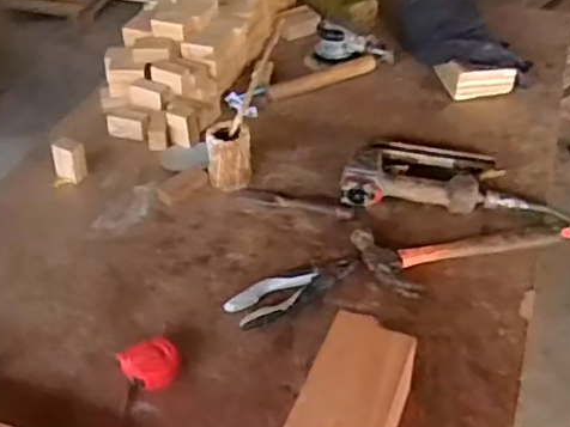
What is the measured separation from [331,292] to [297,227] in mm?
137

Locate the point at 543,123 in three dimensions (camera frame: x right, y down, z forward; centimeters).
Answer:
(44.5, -15.6, 129.6)

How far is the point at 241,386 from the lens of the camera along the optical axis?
87.7cm

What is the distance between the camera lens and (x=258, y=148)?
1.21 metres

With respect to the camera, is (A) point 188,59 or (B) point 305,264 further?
(A) point 188,59

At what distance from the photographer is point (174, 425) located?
0.82m

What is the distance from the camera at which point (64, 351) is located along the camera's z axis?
890mm

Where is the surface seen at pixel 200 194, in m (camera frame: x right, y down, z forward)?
(-0.131, -0.030, 1.111)

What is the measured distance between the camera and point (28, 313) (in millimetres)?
925

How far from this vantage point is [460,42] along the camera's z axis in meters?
1.38

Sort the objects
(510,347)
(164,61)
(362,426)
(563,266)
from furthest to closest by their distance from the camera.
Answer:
1. (563,266)
2. (164,61)
3. (510,347)
4. (362,426)

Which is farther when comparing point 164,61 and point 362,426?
point 164,61

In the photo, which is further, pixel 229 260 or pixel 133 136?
pixel 133 136

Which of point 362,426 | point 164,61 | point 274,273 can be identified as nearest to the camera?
point 362,426

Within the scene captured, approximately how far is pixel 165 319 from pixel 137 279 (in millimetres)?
86

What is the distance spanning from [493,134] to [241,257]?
21.13 inches

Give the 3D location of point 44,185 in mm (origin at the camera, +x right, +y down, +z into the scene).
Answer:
(-372, -43, 1099)

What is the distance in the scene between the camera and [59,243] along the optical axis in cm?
102.5

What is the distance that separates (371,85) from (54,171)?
0.59 metres

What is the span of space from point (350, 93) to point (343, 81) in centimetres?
3.3

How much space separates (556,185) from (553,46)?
3.016ft

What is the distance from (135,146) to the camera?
3.946ft

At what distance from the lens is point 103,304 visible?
3.127ft
